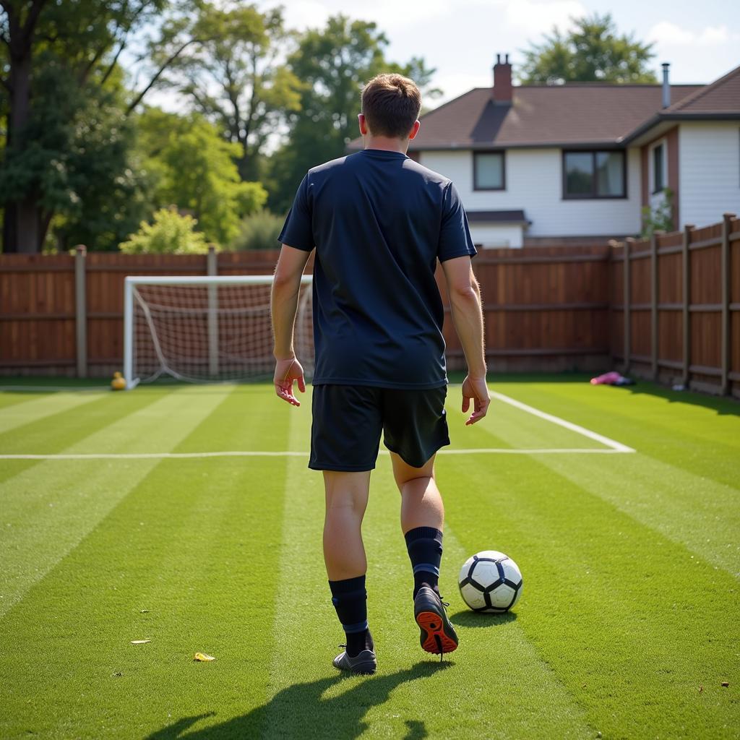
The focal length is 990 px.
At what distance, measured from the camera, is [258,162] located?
193ft

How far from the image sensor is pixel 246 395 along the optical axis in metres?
15.6

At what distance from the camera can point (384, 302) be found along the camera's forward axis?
3.64 meters

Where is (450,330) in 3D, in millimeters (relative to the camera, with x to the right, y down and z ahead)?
(1618, -791, 19906)

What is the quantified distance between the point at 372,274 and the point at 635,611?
1924 mm

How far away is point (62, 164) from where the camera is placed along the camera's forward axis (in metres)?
30.3

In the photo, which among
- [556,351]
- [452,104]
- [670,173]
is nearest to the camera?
[556,351]

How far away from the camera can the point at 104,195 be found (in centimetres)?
3231

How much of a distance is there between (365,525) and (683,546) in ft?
6.19

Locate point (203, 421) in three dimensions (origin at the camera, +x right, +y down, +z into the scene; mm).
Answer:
(-1993, 618, 11859)

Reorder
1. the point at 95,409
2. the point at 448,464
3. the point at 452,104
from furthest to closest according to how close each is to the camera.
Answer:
the point at 452,104 > the point at 95,409 > the point at 448,464

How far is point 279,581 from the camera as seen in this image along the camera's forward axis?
488 centimetres

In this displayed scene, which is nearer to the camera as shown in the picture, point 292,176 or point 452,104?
point 452,104

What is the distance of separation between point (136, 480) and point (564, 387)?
32.5 feet

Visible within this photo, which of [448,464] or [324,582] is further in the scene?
[448,464]

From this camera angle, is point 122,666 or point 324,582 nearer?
point 122,666

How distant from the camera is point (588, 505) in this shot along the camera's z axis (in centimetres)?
661

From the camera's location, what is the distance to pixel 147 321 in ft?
66.7

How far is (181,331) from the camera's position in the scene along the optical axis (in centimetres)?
2014

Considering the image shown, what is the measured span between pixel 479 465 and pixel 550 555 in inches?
121

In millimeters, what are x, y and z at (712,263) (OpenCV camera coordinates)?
(4806, -1497, 13922)

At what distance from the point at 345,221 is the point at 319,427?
76 centimetres

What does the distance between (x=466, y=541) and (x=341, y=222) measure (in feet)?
8.50
